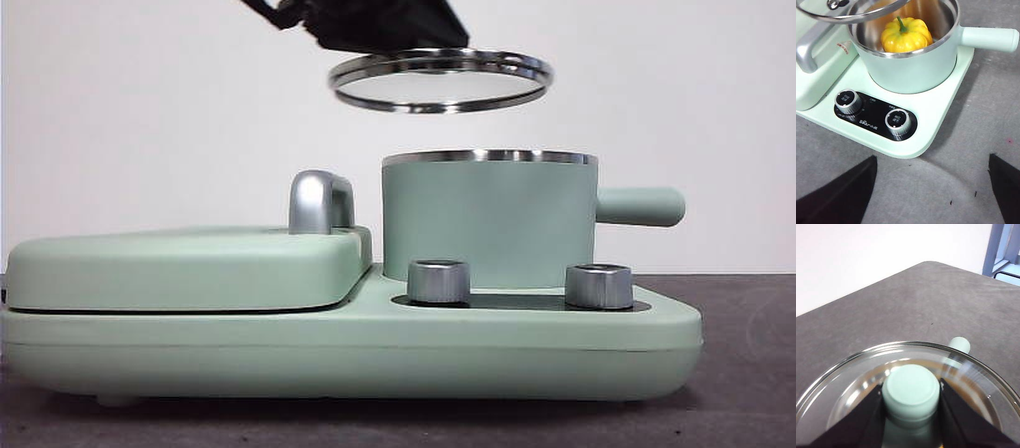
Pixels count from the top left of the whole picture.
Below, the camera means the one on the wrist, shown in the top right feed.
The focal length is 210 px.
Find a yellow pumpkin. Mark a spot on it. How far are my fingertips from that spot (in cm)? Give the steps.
Where the fingertips would meet: at (933, 161), depth ≈ 12.3 cm
Yellow pumpkin: at (906, 35), depth ≈ 31.8 cm
Ahead = object depth - fingertip depth = 31.8 - 12.3 = 19.5 cm
Right of the fingertips ≈ -4.1 cm
Down from the fingertips ≈ -14.4 cm
Distance = √(ahead² + right² + down²) = √(19.5² + (-4.1)² + (-14.4)²) = 24.6 cm
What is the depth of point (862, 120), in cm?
30.6
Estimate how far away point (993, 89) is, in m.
0.387
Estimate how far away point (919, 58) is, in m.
0.265
